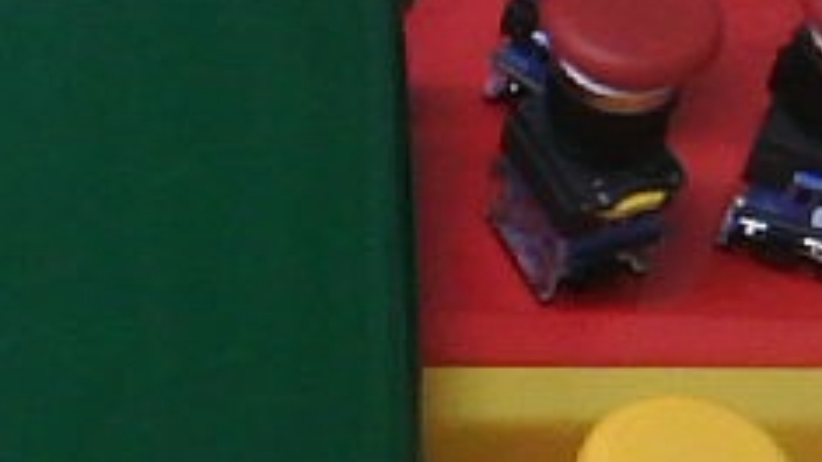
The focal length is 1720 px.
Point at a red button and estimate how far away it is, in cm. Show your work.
Position in the image: (631, 22)
Edges: (543, 22), (722, 22)
Size in pixels = 722 - 543 = 179 px
True size ~ 3.6 cm
Distance = focal length * true size / size in pixels = 1720 * 3.6 / 179 = 34.6 cm
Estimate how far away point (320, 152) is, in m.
0.345
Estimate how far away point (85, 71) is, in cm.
35.4
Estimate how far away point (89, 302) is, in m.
0.322
